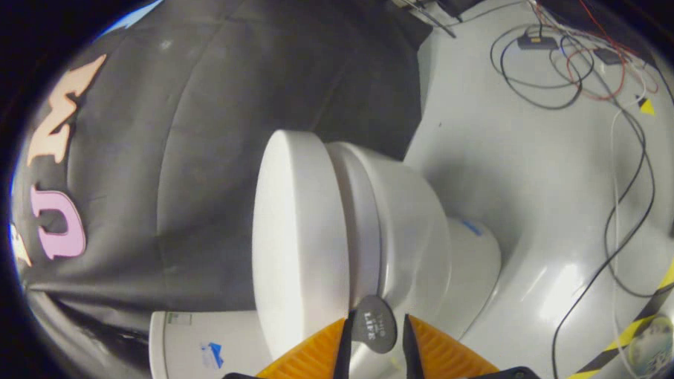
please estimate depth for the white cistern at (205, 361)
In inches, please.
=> 12.8 inches
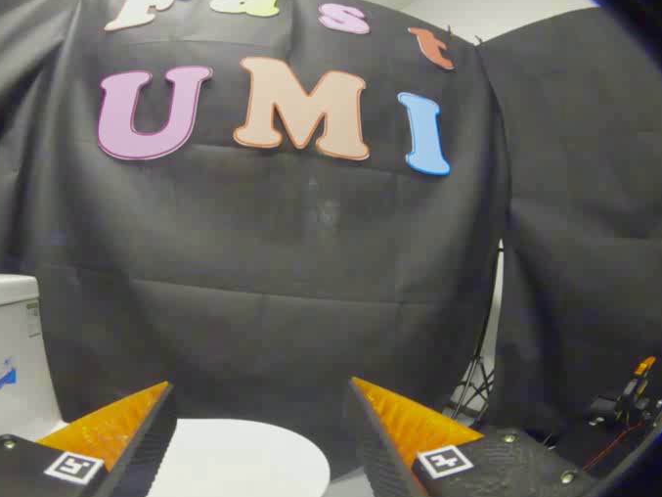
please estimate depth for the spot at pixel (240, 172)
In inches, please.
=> 25.6 inches
